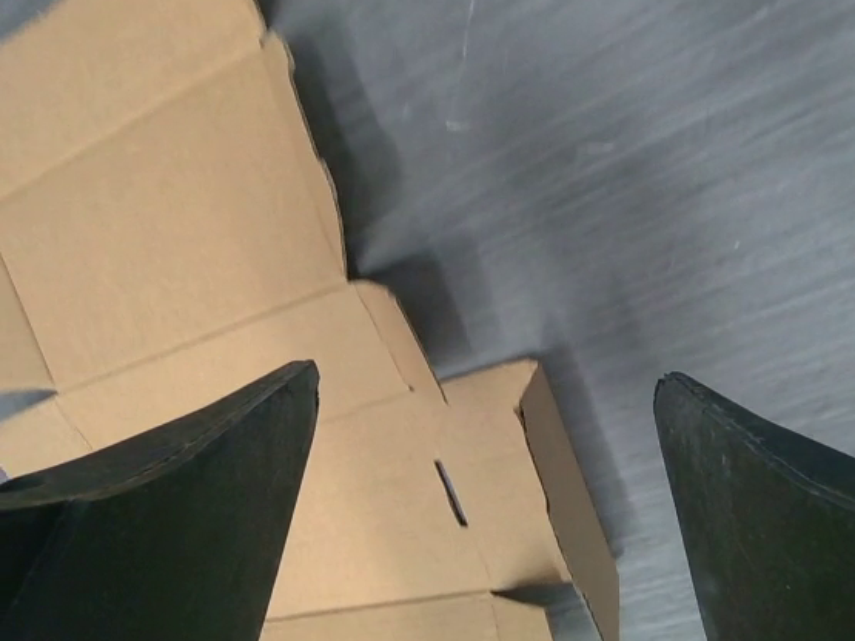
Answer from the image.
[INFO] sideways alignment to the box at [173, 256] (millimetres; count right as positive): -134
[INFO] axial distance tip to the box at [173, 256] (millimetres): 97
